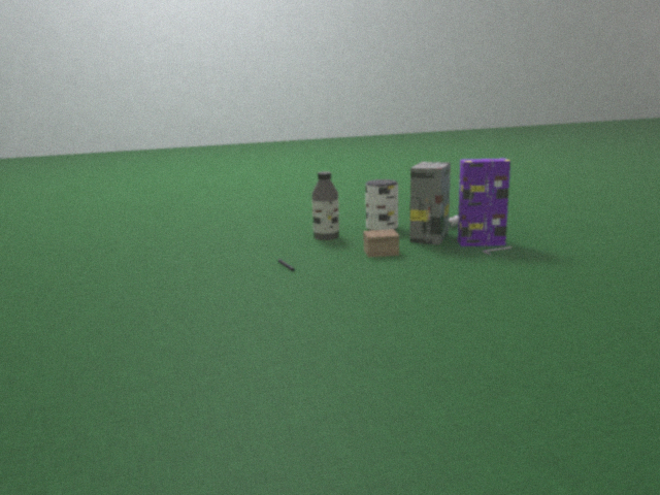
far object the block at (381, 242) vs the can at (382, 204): The can
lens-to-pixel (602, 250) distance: 41 inches
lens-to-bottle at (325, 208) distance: 46 inches
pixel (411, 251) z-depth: 43 inches
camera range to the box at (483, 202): 42 inches
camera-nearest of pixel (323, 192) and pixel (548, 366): Pixel (548, 366)
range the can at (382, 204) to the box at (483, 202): 9 inches
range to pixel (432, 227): 44 inches
